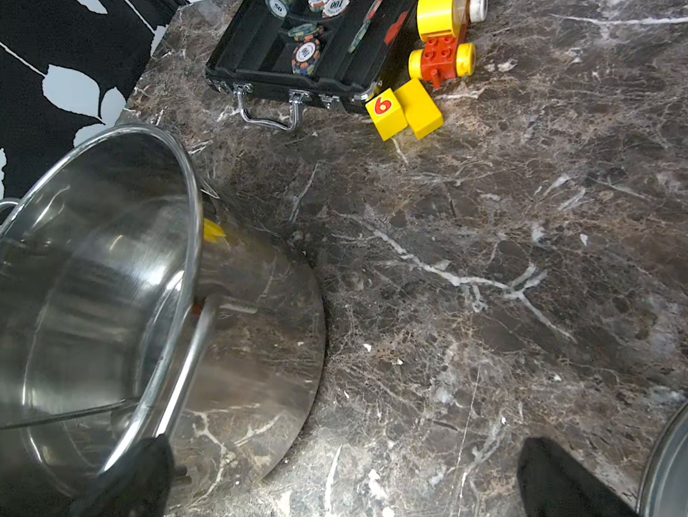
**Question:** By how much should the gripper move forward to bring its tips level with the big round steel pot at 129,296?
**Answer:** about 24.7 cm

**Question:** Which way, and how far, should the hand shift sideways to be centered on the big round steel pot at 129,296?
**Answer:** left by 22.1 cm

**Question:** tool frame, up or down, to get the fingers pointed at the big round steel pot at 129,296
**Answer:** down

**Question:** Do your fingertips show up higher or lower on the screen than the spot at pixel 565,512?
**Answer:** higher

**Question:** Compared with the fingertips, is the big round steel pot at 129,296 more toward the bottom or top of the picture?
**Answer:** top

